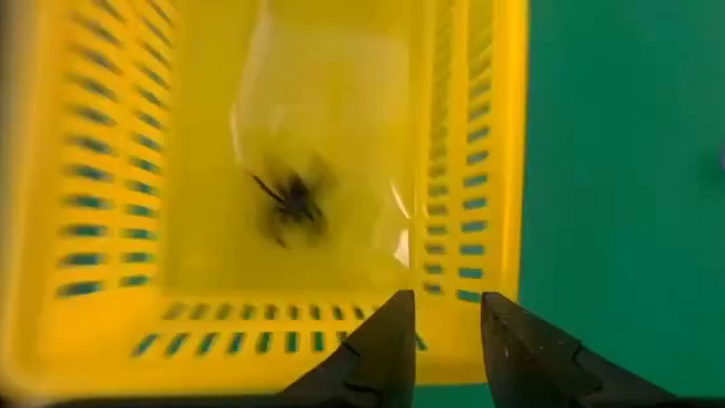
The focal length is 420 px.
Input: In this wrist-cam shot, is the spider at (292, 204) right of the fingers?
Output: No.
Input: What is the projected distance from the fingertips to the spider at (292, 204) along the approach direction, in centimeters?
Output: Approximately 4.6 centimeters.
